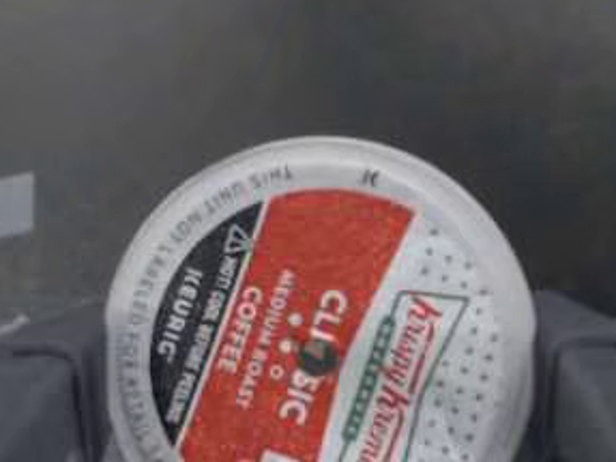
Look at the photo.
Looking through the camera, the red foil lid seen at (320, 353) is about 12.0 cm away.
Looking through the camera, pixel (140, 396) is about 12.2 cm away.
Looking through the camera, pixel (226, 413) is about 12.1 cm away.
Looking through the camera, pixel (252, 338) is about 12.1 cm away.
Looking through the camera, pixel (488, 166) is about 37.1 cm away.
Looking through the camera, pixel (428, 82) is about 39.2 cm away.
